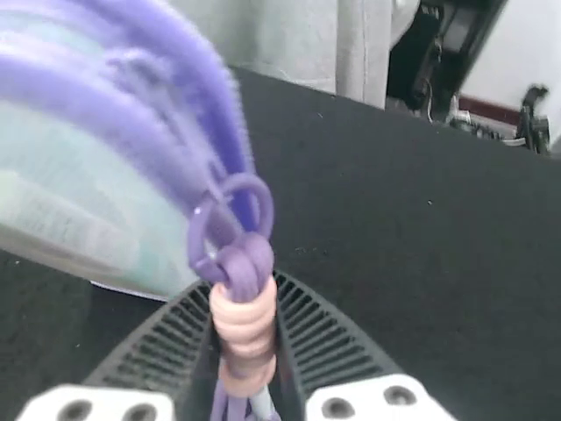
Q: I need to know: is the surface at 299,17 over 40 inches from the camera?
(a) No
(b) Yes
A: (a) No
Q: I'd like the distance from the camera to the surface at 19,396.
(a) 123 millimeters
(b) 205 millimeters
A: (b) 205 millimeters
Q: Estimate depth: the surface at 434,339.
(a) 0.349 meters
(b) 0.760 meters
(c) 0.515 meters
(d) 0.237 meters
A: (d) 0.237 meters
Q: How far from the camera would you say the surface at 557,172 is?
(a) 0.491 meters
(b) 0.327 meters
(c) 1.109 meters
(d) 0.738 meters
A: (b) 0.327 meters
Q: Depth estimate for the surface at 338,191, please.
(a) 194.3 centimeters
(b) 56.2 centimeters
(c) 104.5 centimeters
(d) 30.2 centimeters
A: (d) 30.2 centimeters
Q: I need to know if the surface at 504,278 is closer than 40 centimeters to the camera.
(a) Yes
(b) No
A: (a) Yes
